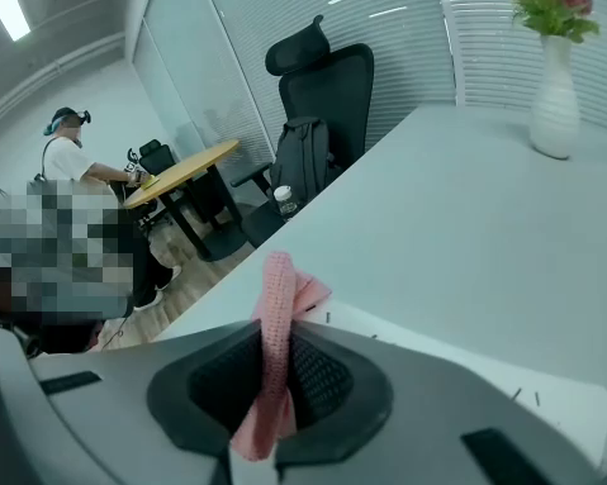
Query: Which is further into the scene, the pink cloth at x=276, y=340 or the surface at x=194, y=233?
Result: the surface at x=194, y=233
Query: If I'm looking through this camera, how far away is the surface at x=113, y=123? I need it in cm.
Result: about 167.8 centimetres
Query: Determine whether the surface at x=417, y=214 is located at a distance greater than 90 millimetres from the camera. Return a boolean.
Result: true
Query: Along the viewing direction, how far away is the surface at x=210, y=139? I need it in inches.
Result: about 66.1 inches
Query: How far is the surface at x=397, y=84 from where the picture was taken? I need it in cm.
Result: about 58.1 centimetres
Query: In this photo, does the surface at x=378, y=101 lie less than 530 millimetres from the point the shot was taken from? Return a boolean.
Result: false
